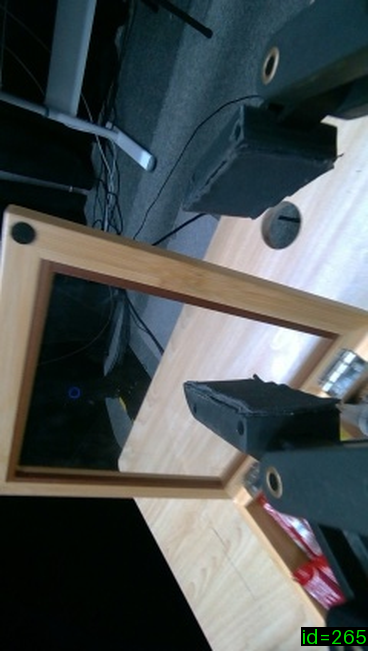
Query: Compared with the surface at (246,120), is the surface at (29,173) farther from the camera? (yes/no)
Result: Yes.
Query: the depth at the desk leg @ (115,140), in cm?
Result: 169
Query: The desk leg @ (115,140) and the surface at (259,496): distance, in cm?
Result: 181
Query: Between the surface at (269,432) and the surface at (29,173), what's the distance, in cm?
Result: 205
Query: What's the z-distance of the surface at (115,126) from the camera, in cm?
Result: 173
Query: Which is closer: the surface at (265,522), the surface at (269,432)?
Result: surface at (269,432)
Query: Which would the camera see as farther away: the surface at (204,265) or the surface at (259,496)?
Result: surface at (259,496)
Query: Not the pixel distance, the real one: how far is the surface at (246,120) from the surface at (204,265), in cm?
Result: 12
